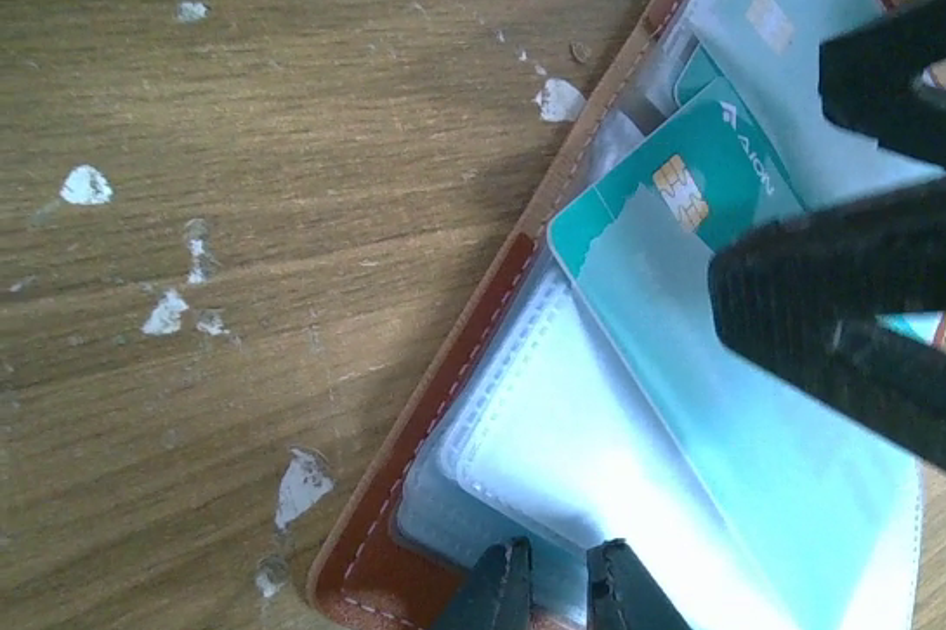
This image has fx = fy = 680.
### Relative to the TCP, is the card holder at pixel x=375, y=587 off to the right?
no

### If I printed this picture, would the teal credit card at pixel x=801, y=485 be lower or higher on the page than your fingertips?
higher

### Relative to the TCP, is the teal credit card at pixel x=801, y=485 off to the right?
yes

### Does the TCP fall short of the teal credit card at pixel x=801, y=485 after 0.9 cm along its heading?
yes

